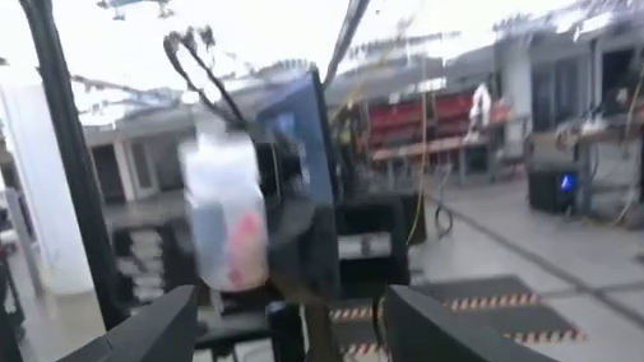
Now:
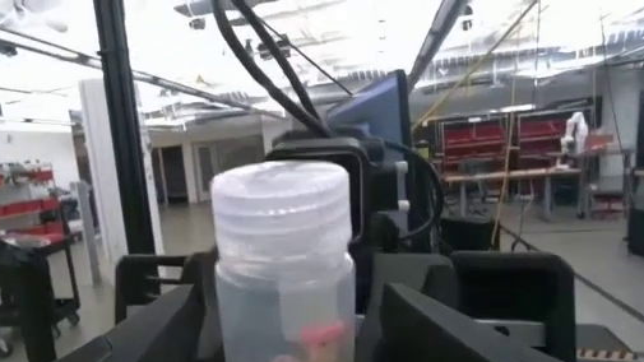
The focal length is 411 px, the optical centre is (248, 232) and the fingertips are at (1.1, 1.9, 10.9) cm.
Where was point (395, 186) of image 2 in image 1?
[300, 168]
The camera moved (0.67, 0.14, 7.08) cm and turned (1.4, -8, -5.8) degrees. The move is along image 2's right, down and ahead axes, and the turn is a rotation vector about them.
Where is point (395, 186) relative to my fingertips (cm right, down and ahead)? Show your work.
Match in image 1: (300, 168)
Lens distortion: small
Without the rotation = (300, 168) rotated by (-1.4, 8, 5.8) degrees = (365, 185)
Disparity in x = 365 - 395 = -30 px
Pixels from centre = 365 - 248 = 117 px
Depth = (focal length * move right - pixels from centre * move ahead) / disparity = (411 * 0.67 - 117 * 7.08) / (-30) = (275.37 - 828.36) / (-30) = -552.99 / (-30) = 18.4 cm
Right of the camera = (x - centre x) * depth / focal length = (395 - 248) * 18.4 / 411 = 6.6 cm
Down from the camera = (y - centre y) * depth / focal length = (186 - 232) * 18.4 / 411 = -2.1 cm
Offset = (right, down, depth) - fingertips = (6.6, -2.1, 18.4) - (1.1, 1.9, 10.9) = (5.5, -4.0, 7.5) cm
If I closed now, would that point be between the fingertips? no
